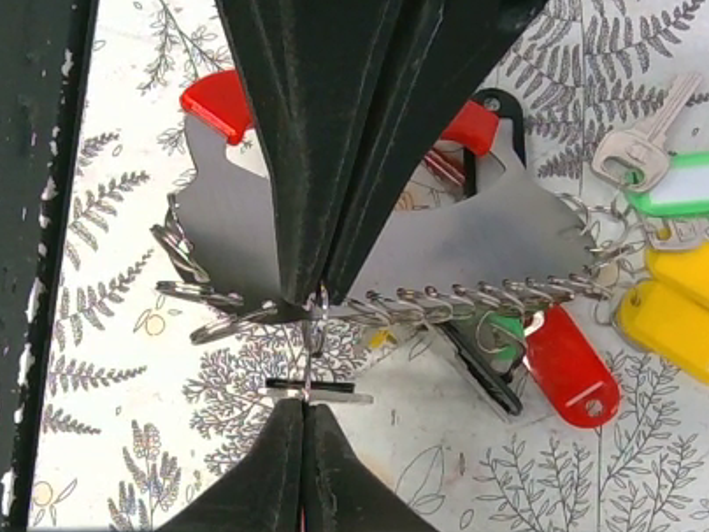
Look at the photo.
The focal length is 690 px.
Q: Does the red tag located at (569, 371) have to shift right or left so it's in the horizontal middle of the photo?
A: left
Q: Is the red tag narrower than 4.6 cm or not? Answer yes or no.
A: yes
